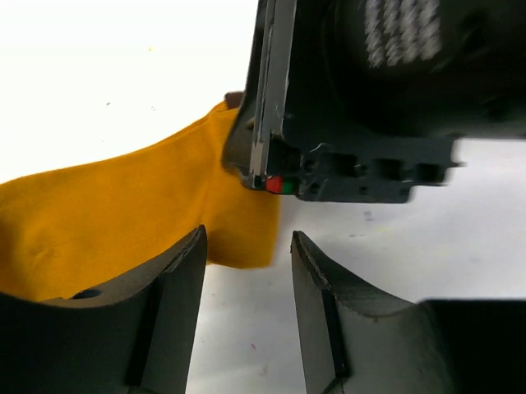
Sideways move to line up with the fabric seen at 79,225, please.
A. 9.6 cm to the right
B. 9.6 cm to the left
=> B.
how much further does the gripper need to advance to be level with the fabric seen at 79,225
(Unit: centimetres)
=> 1.9 cm
